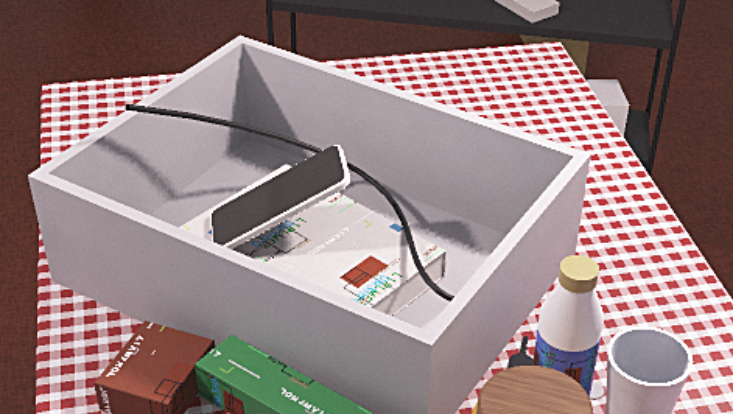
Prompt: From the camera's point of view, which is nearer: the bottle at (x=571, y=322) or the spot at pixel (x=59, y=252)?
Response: the bottle at (x=571, y=322)

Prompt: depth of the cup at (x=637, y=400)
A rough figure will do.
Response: around 0.86 m

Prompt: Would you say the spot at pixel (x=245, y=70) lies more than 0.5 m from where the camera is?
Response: yes

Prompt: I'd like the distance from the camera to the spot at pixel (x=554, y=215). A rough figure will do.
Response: around 1.01 m

